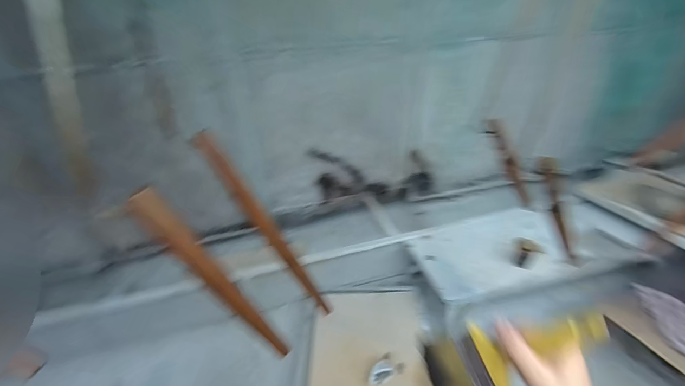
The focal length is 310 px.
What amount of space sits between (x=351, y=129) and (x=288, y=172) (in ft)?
1.73

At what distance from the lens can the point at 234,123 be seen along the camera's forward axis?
6.002 feet

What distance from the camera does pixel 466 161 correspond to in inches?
88.44

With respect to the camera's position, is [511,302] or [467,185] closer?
[511,302]

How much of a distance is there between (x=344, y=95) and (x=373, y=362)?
1556 millimetres

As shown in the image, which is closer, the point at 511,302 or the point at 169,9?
the point at 169,9

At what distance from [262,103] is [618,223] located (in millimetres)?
2286

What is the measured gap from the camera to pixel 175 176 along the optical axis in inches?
70.37

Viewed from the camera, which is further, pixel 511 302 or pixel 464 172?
pixel 464 172

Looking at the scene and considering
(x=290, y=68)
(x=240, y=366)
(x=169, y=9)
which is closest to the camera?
(x=169, y=9)

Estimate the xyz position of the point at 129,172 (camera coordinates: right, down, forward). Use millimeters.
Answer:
(-1071, -102, 1540)

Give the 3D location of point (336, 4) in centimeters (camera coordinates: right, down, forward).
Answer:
(-3.3, -110.2, 179.6)

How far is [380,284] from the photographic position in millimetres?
1966

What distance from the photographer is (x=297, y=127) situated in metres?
2.02

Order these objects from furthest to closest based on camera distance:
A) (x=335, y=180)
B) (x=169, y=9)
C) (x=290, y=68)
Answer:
(x=335, y=180), (x=290, y=68), (x=169, y=9)

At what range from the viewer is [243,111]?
1.83 m

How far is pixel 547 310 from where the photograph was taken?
1.65 m

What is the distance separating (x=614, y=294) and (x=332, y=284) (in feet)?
4.99

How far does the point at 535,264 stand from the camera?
1.64 metres

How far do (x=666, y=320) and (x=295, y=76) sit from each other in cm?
226.2

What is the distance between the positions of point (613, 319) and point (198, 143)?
2.07 metres

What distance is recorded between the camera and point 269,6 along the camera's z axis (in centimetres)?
167.6

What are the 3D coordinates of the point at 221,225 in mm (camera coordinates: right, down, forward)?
(-867, 235, 2196)
